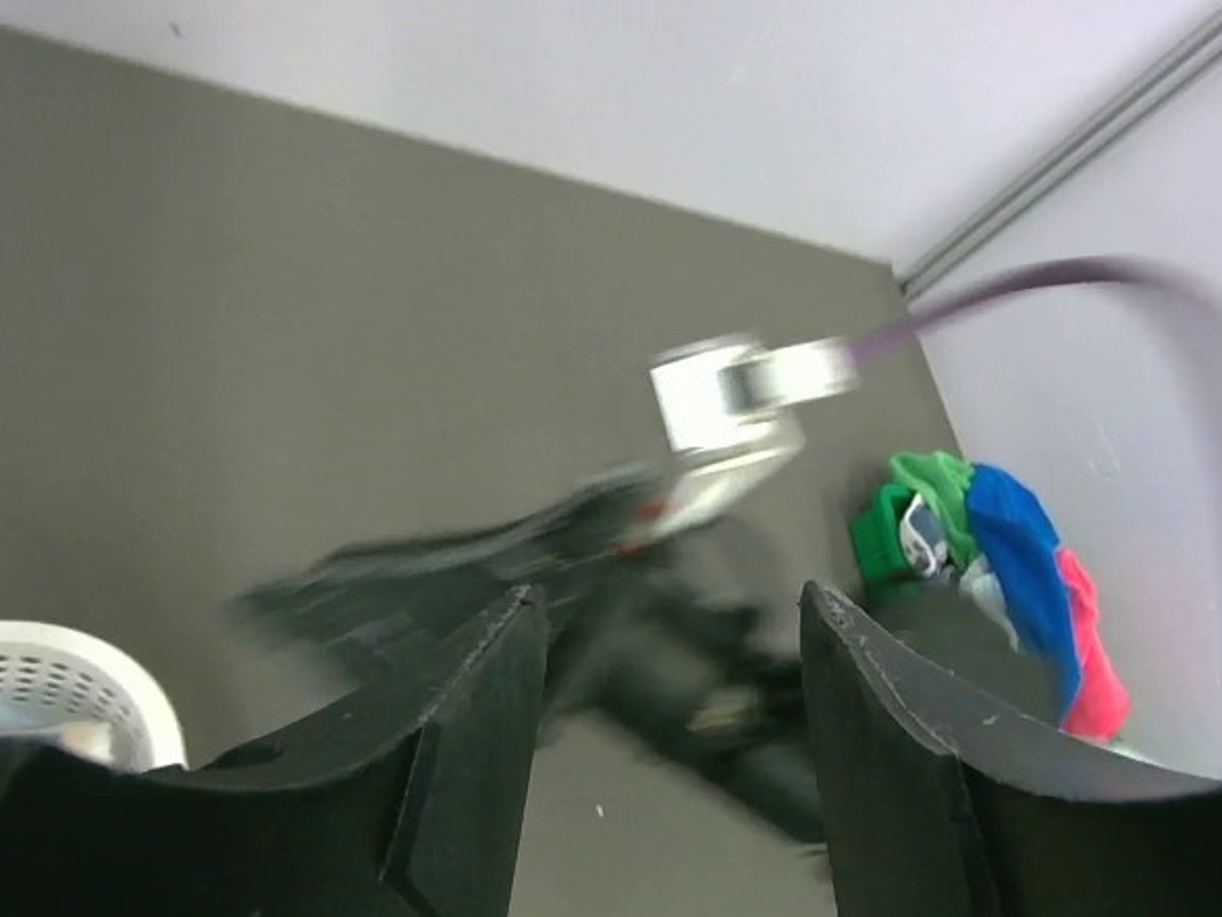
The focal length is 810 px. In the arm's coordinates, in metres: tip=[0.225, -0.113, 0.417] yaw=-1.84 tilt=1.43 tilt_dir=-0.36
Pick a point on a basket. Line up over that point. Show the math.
Basket: pixel (52, 672)
Spot straight below the gripper: (296, 847)
Gap right in the picture ~ -0.132 m
Gap up in the picture ~ 0.060 m
Picture right, in the arm's axes = (cos(yaw), sin(yaw)) = (cos(-1.84), sin(-1.84)) = (-0.266, -0.964)
Picture up, in the arm's axes = (-sin(yaw), cos(yaw)) = (0.964, -0.266)
Move = gap right * picture right + gap up * picture up = -0.132 * (-0.266, -0.964) + 0.060 * (0.964, -0.266) = (0.093, 0.111) m
Target = tip + move = (0.225, -0.113) + (0.093, 0.111) = (0.318, -0.002) m
Length of the move = sqrt(0.093**2 + 0.111**2) = 0.145 m
Lined up before moving (within 0.02 m)? 0.145 >= 0.02, so no
